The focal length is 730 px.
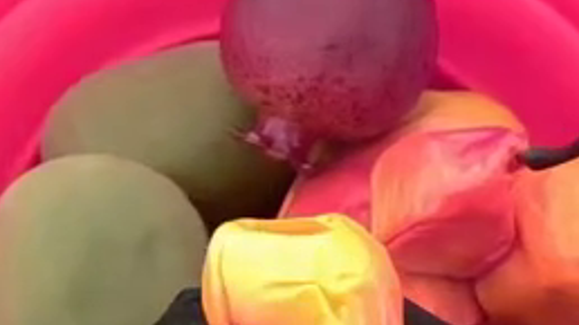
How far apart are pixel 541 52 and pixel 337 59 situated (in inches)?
2.63

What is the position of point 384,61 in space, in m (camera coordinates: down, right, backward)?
(-0.020, 0.018, -0.146)

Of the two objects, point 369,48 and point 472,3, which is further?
point 472,3

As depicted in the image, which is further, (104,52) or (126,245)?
(104,52)

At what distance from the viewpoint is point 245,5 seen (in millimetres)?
153

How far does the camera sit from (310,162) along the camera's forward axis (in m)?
0.159

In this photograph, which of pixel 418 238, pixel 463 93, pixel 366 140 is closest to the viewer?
pixel 418 238

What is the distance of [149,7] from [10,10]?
3.6cm

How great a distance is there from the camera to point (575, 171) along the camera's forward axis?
0.140 m

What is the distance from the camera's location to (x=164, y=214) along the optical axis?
14.4 cm

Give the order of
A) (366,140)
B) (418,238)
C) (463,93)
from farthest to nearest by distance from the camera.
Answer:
(463,93)
(366,140)
(418,238)

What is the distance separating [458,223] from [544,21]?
78mm

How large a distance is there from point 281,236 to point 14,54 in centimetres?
11.8

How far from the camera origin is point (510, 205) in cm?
13.2

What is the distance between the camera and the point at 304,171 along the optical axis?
0.161 metres

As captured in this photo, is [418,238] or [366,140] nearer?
[418,238]

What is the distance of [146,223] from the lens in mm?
140

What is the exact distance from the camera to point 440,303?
13.3 cm

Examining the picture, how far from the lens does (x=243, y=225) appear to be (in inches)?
3.65

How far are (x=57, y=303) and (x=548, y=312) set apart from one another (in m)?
0.088

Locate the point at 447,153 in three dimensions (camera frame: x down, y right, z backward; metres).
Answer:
(-0.001, 0.028, -0.132)

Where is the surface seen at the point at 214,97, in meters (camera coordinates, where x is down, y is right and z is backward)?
(-0.016, -0.019, -0.175)

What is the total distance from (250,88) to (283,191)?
3.0 centimetres
